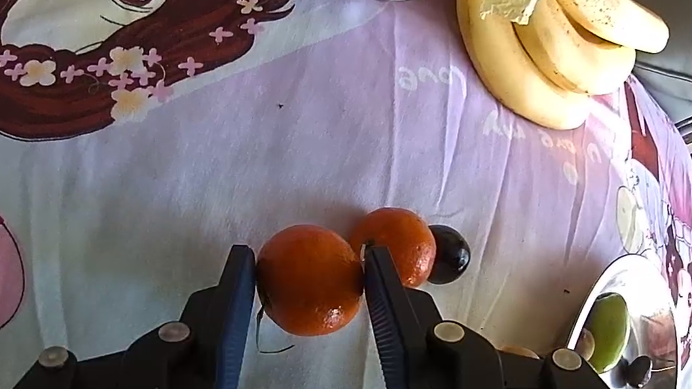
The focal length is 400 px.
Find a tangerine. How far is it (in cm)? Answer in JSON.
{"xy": [309, 273], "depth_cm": 11.4}
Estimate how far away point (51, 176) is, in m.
0.14
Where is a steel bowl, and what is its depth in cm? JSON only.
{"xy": [633, 276], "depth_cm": 21.6}
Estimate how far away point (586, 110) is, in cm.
26.9
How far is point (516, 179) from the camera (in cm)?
22.5
